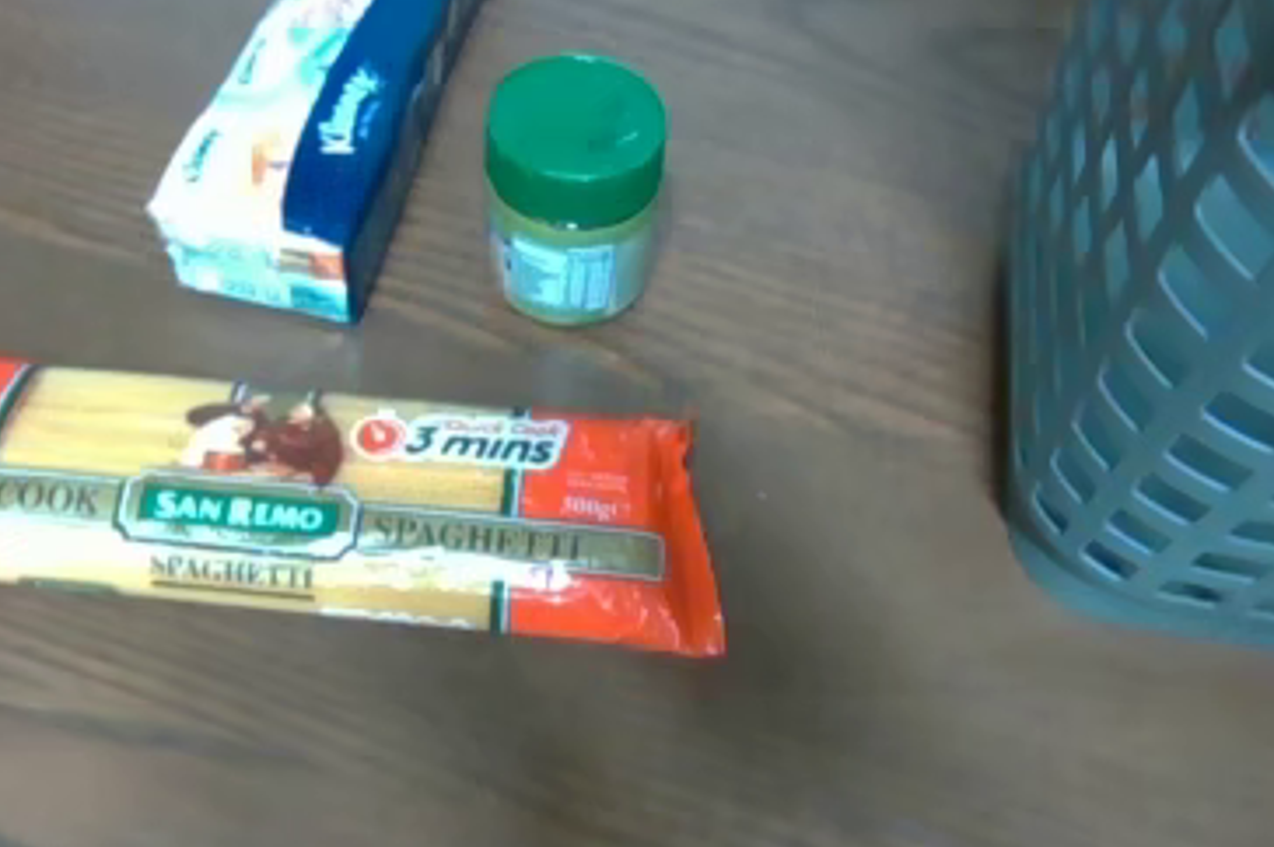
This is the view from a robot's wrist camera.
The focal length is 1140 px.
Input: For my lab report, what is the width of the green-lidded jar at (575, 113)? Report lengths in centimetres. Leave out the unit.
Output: 6.1
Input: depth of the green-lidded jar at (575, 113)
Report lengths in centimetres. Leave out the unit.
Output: 40.4
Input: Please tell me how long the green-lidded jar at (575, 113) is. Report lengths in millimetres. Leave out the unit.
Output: 99
